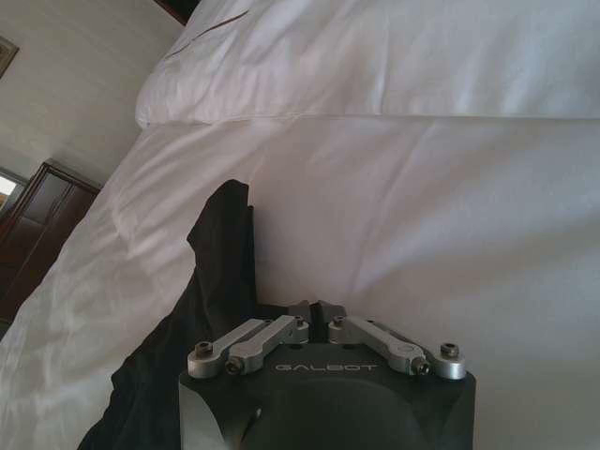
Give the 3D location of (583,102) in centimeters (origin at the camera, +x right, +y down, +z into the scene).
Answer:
(11.7, -5.1, 14.9)

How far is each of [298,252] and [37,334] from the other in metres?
0.88

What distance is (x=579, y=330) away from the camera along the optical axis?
0.419ft

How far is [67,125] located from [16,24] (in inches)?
28.24

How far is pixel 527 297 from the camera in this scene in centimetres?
14.3

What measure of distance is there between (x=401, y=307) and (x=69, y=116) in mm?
3366

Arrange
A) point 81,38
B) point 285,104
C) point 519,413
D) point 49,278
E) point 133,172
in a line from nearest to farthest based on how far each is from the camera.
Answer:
point 519,413 → point 285,104 → point 133,172 → point 49,278 → point 81,38

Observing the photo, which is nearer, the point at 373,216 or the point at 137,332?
the point at 373,216

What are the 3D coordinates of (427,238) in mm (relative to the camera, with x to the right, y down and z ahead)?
(66, 5, 185)

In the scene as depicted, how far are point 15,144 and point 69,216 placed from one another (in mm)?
742

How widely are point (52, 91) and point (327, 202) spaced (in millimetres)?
3302

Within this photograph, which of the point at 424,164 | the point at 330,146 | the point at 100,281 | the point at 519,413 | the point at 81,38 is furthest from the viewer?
the point at 81,38

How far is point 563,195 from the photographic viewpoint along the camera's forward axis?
0.15 meters

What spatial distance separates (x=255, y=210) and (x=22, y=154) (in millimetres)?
3222

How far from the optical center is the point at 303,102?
1.118 ft

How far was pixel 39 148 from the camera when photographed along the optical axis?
2.80 meters

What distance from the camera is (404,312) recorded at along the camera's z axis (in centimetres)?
18.2

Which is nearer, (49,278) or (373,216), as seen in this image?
(373,216)

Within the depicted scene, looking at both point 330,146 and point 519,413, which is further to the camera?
point 330,146

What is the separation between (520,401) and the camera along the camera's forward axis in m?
0.13

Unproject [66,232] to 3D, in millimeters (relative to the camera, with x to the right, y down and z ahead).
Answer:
(-1652, 37, 2609)

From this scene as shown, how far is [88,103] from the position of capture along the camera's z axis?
289.6cm

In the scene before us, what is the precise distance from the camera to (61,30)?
2.72m
